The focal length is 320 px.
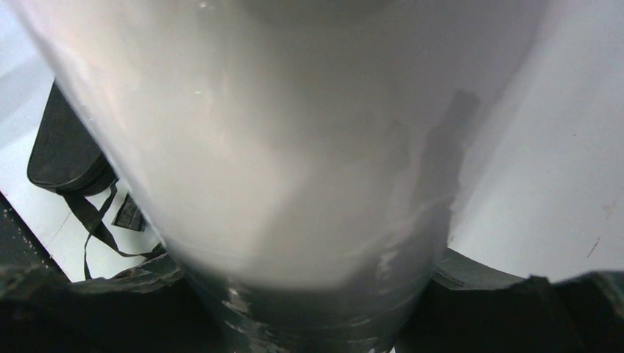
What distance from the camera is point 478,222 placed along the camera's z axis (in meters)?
0.325

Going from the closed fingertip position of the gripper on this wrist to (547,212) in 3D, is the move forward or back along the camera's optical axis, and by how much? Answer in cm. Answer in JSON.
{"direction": "forward", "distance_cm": 17.6}

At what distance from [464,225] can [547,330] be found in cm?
30.7

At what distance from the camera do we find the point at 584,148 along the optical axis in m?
0.345

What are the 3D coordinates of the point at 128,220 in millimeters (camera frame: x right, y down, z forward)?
(-188, 44, 317)

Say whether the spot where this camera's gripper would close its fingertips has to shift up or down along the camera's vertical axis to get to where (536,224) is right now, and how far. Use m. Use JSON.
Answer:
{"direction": "down", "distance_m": 0.031}

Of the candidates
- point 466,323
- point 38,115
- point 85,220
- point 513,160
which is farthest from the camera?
point 38,115

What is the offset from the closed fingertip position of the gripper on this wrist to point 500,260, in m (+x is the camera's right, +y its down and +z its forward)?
(0.186, 0.066, 0.163)

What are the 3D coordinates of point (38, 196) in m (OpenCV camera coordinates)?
(-0.309, 0.022, 0.350)

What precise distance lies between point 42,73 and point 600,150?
671 millimetres

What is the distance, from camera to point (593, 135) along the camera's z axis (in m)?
0.349

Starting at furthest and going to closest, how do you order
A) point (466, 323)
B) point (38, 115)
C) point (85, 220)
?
point (38, 115) → point (85, 220) → point (466, 323)

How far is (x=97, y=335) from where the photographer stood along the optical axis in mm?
50

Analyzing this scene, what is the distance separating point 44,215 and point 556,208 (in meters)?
0.549

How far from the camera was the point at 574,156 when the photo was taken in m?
0.342

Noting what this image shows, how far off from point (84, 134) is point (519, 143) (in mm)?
483

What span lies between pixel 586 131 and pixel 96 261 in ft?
1.799

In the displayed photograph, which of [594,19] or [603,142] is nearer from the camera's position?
[603,142]

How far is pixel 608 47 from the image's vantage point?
0.383m

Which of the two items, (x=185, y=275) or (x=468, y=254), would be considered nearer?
(x=185, y=275)

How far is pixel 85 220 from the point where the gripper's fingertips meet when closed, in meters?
0.282

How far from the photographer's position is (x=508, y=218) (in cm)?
32.5

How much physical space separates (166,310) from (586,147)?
43.7cm

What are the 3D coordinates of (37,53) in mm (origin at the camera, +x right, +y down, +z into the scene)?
(-361, -161, 408)

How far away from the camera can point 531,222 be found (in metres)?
0.323

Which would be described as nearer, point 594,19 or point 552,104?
point 552,104

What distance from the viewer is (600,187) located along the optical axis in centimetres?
33.1
